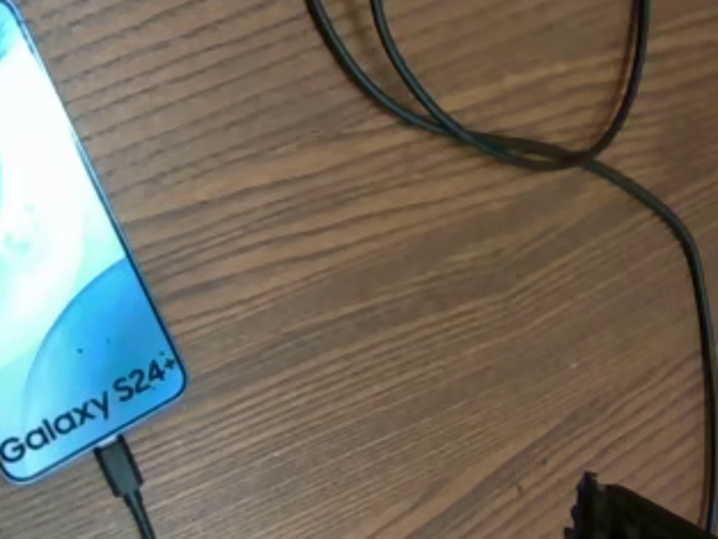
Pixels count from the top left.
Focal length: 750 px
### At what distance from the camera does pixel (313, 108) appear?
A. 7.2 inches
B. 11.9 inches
B

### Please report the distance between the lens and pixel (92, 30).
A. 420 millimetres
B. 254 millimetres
B

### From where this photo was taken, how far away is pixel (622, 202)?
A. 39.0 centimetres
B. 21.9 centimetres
A

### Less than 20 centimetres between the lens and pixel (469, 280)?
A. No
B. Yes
A

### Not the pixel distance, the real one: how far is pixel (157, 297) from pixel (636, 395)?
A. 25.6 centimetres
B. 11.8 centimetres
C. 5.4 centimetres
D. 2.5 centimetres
A

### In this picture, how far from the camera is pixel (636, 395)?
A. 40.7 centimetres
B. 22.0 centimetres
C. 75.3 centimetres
A

